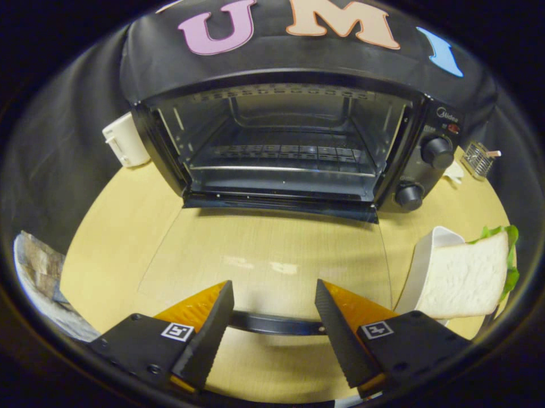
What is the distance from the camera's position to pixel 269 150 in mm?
288

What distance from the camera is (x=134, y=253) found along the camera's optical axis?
0.23 metres

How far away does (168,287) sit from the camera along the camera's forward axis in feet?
0.63

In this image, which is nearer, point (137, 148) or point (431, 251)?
point (431, 251)

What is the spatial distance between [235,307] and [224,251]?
8.2 centimetres

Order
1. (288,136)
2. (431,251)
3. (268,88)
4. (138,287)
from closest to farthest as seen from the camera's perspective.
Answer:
(268,88) < (431,251) < (138,287) < (288,136)

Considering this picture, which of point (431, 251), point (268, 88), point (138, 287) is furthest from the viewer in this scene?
point (138, 287)

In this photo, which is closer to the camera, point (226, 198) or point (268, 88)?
point (268, 88)

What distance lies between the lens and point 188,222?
258 millimetres

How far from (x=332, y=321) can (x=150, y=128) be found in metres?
0.25

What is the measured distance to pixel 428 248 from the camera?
0.516 ft

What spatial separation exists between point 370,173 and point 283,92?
0.478ft

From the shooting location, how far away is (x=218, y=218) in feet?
0.85

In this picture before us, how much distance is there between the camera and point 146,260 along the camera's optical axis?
0.22 meters

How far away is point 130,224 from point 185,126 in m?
0.23

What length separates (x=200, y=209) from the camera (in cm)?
27.1

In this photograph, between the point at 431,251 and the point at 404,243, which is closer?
the point at 431,251

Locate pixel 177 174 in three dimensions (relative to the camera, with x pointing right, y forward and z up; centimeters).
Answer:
(-12.1, 21.5, 4.4)

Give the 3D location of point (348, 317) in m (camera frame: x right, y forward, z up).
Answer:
(0.042, 0.079, -0.073)

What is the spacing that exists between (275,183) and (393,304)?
235 millimetres

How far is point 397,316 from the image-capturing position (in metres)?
0.06

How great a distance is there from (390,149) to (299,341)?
0.828 ft

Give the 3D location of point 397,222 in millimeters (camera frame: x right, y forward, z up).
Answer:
(181, 226, -29)
